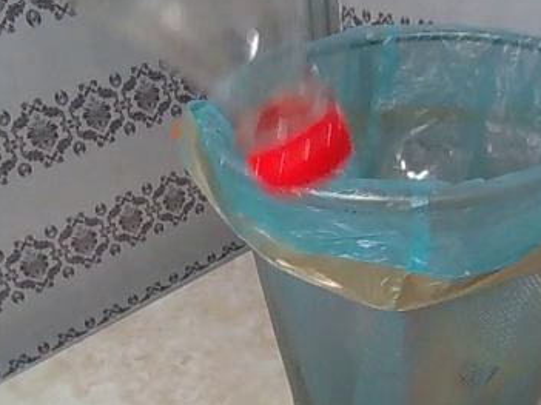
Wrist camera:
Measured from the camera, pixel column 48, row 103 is 63 cm away.
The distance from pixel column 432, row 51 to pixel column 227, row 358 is 35 cm.
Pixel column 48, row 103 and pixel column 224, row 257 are 31 cm apart.
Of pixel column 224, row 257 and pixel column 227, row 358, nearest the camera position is pixel column 227, row 358.
